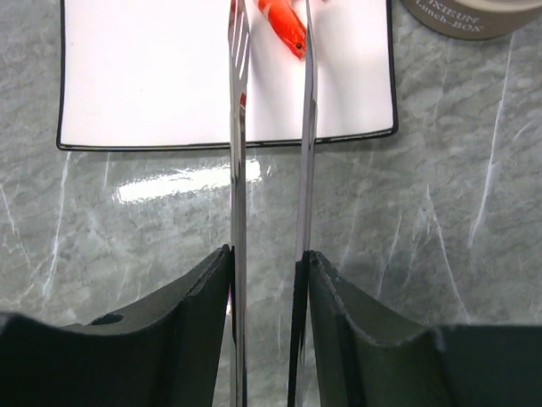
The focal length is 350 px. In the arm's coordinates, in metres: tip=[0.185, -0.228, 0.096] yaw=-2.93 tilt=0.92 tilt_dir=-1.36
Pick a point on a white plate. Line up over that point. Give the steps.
White plate: pixel (145, 70)
Spot straight below the gripper: (275, 246)
Gap right in the picture ~ -0.086 m
Gap up in the picture ~ 0.115 m
Picture right, in the arm's axes = (cos(yaw), sin(yaw)) = (cos(-2.93), sin(-2.93)) = (-0.978, -0.210)
Picture up, in the arm's axes = (-sin(yaw), cos(yaw)) = (0.210, -0.978)
Move = gap right * picture right + gap up * picture up = -0.086 * (-0.978, -0.210) + 0.115 * (0.210, -0.978) = (0.108, -0.094) m
Goal = tip + move = (0.185, -0.228) + (0.108, -0.094) = (0.293, -0.322) m
Length of the move = sqrt(0.108**2 + (-0.094)**2) = 0.143 m
Lined up to begin with (within 0.02 m)? 0.143 >= 0.02, so no
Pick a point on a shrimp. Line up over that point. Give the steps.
Shrimp: pixel (278, 12)
Spot straight below the gripper: (275, 246)
Gap right in the picture ~ 0.001 m
Gap up in the picture ~ 0.147 m
Picture right, in the arm's axes = (cos(yaw), sin(yaw)) = (cos(-2.93), sin(-2.93)) = (-0.978, -0.210)
Picture up, in the arm's axes = (-sin(yaw), cos(yaw)) = (0.210, -0.978)
Move = gap right * picture right + gap up * picture up = 0.001 * (-0.978, -0.210) + 0.147 * (0.210, -0.978) = (0.030, -0.144) m
Goal = tip + move = (0.185, -0.228) + (0.030, -0.144) = (0.215, -0.372) m
Length of the move = sqrt(0.030**2 + (-0.144)**2) = 0.147 m
Lined up to begin with (within 0.02 m)? 0.147 >= 0.02, so no
